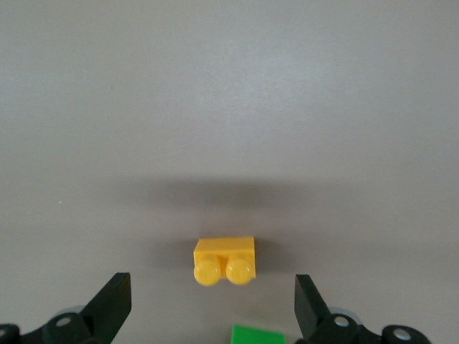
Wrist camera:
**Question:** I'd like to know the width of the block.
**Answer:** About 0.043 metres across.

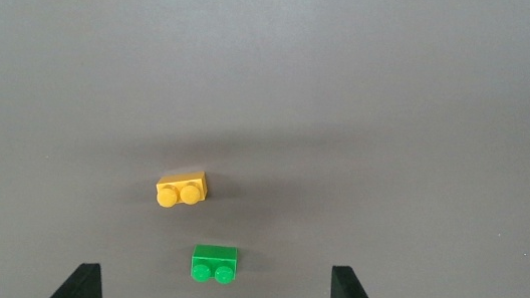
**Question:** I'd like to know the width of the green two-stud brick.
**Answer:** About 0.044 metres across.

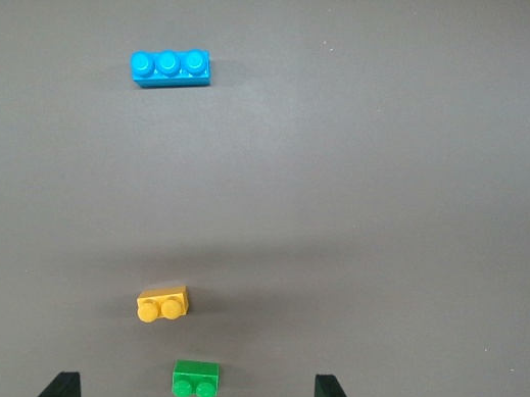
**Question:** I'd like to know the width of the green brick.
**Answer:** About 0.045 metres across.

